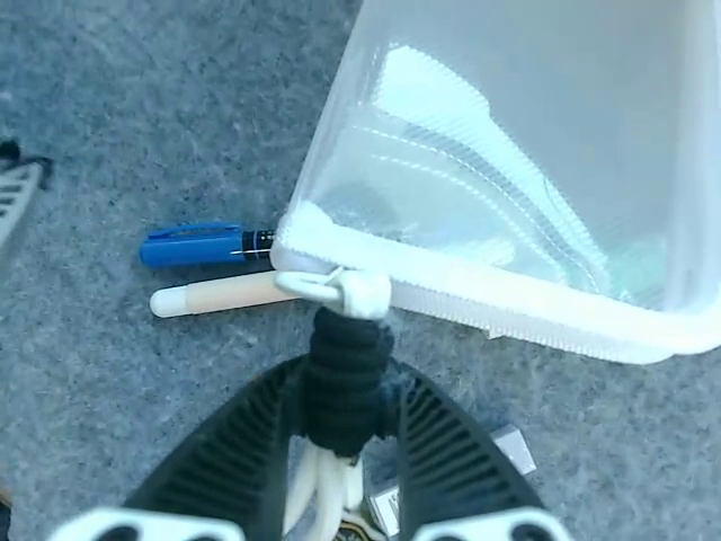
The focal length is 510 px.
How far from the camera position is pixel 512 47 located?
0.209m

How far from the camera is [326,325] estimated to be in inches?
4.53

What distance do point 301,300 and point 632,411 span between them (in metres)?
0.137

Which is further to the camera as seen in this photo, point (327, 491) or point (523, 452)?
point (523, 452)

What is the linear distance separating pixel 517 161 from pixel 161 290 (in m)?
0.146

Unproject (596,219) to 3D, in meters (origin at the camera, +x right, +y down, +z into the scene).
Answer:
(0.085, -0.020, 0.196)

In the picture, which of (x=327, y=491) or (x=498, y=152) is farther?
(x=498, y=152)

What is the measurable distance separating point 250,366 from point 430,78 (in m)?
0.137

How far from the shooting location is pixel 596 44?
0.209 m

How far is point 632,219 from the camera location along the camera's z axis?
0.200m

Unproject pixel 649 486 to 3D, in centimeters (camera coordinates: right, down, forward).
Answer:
(10.7, 8.4, 19.7)

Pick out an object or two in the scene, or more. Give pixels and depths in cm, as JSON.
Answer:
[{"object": "cream pen", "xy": [221, 299], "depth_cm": 19.4}, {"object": "blue pen", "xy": [203, 244], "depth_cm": 19.4}, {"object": "white slider", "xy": [364, 294], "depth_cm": 11.5}]

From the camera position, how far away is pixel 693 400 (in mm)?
200

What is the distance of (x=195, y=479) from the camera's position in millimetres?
84

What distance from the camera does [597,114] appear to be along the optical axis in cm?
20.4

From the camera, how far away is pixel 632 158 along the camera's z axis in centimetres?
20.2

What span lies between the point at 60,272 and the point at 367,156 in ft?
0.428

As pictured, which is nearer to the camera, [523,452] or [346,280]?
[346,280]
